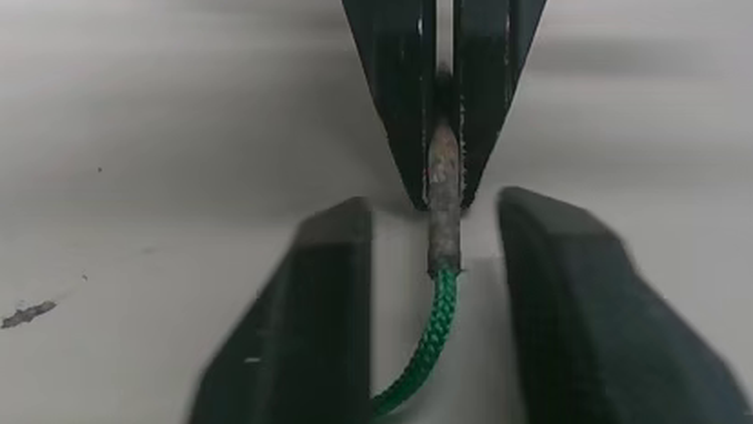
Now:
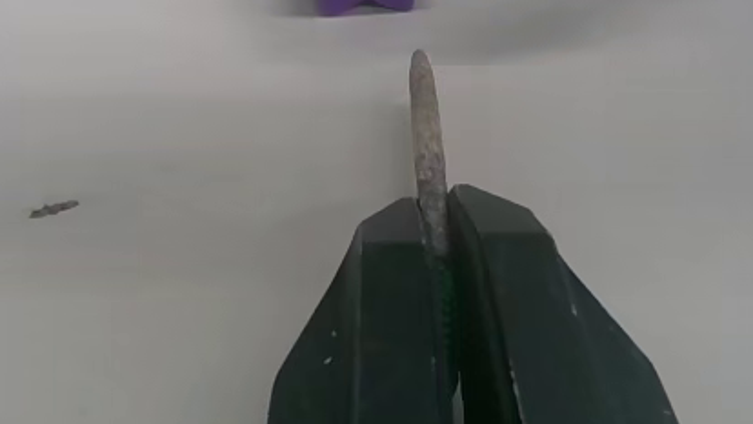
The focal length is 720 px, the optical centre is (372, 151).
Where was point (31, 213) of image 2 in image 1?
[3, 322]
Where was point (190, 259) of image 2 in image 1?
[189, 363]
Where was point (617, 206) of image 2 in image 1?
[651, 250]
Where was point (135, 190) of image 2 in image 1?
[118, 282]
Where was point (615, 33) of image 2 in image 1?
[619, 45]
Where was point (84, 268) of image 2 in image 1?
[70, 386]
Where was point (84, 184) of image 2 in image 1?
[60, 280]
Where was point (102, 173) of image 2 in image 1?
[79, 264]
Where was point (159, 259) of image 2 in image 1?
[154, 366]
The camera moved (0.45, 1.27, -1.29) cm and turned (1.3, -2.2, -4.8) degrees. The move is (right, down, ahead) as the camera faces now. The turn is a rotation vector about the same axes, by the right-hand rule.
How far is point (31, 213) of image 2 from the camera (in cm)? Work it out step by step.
Same point in image 1: (3, 322)
Lens distortion: small
With the camera's turn undone = (3, 322) rotated by (-1.3, 2.2, 4.8) degrees = (22, 306)
Shift in y = 306 - 213 = 93 px
Pixels from centre = 306 - 151 = 155 px
Depth = (focal length * move down - pixels from centre * move ahead) / shift = (720 * 1.27 - 155 * (-1.29)) / 93 = (914.4 - (-199.95)) / 93 = 1114.35 / 93 = 12.0 cm
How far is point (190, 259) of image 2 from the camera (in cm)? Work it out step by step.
Same point in image 1: (189, 363)
Lens distortion: small
With the camera's turn undone = (189, 363) rotated by (-1.3, 2.2, 4.8) degrees = (199, 364)
Shift in y = 364 - 259 = 105 px
Pixels from centre = 364 - 151 = 213 px
Depth = (focal length * move down - pixels from centre * move ahead) / shift = (720 * 1.27 - 213 * (-1.29)) / 105 = (914.4 - (-274.77)) / 105 = 1189.17 / 105 = 11.3 cm
